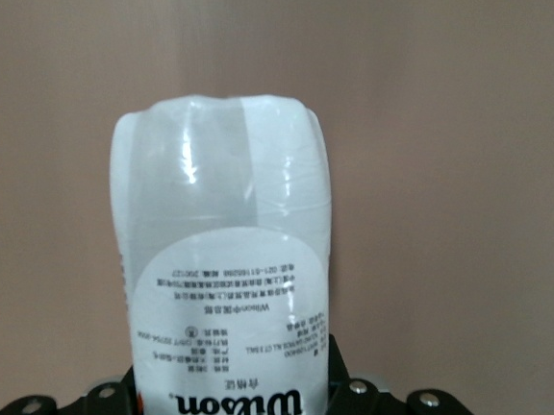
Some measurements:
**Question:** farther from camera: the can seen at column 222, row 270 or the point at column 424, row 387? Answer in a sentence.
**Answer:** The point at column 424, row 387 is the farther one.

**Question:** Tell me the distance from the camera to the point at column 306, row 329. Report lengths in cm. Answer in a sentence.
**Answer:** Its depth is about 12.6 centimetres.

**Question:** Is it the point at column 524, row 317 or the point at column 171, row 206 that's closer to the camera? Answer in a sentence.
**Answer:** It's the point at column 171, row 206.

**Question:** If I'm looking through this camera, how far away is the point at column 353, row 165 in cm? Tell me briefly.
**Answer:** Around 27.4 centimetres.

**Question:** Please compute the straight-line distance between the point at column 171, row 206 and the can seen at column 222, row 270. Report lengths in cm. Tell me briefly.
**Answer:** Roughly 3.0 centimetres in a straight line.

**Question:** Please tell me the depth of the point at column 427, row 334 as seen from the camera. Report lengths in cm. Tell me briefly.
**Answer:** Roughly 30.8 centimetres.

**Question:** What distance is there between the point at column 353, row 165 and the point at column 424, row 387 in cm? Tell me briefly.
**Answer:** approx 20.2 centimetres

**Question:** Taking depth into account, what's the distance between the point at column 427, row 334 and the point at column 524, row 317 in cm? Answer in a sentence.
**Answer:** I get 8.1 centimetres.

